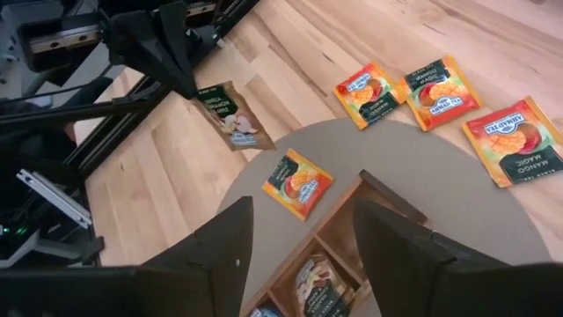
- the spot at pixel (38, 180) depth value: 52 centimeters
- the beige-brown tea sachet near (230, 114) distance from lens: 24 centimeters
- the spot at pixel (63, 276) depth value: 3 centimeters
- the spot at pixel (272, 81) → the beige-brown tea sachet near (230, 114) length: 22 centimeters
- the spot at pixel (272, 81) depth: 44 centimeters
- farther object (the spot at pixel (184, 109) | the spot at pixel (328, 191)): the spot at pixel (184, 109)
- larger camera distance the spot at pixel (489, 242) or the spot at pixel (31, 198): the spot at pixel (31, 198)
